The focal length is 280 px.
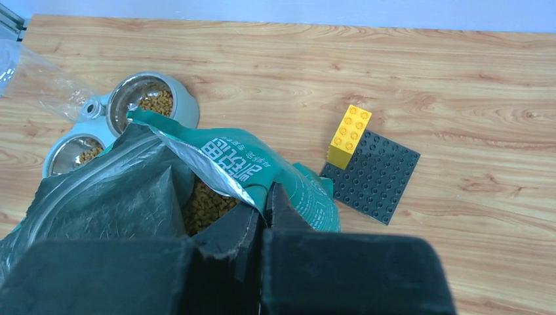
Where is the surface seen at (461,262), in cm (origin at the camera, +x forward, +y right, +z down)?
(41.5, 27.8, 15.9)

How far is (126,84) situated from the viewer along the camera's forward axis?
1.651 ft

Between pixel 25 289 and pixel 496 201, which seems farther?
pixel 496 201

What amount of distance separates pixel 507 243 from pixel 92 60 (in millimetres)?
829

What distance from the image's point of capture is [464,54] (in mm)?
487

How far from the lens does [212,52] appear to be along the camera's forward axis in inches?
22.01

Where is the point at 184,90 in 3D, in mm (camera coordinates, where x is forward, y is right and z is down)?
(511, -165, -119)

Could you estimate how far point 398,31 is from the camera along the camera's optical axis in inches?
20.27

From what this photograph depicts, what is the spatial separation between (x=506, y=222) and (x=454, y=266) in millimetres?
103

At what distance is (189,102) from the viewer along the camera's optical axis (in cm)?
50.4

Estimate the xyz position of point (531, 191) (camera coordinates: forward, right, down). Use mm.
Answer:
(423, 390, 55)

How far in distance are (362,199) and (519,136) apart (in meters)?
0.27

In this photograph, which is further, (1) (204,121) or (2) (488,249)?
(1) (204,121)

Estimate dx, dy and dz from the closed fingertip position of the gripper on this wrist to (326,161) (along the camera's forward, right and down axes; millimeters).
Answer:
(328, 93, -9)

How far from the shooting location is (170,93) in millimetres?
516

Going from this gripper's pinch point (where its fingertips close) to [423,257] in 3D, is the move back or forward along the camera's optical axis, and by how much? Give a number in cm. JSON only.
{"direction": "back", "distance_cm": 11.5}

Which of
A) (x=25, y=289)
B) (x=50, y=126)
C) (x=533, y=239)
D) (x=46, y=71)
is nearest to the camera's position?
(x=25, y=289)

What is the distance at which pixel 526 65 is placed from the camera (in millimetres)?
468

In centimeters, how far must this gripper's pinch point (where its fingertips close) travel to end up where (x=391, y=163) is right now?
36.1

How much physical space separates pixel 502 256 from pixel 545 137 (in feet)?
0.66

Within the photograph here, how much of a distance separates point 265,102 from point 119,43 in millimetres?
355

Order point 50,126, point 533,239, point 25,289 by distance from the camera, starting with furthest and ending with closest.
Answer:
point 50,126
point 533,239
point 25,289

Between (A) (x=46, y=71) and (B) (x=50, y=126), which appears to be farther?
(B) (x=50, y=126)

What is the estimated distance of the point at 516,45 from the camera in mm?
478

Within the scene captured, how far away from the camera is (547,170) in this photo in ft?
1.40

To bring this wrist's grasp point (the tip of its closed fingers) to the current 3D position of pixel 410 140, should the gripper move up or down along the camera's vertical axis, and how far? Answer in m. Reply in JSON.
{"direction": "up", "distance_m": 0.043}

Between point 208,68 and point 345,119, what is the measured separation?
1.020ft
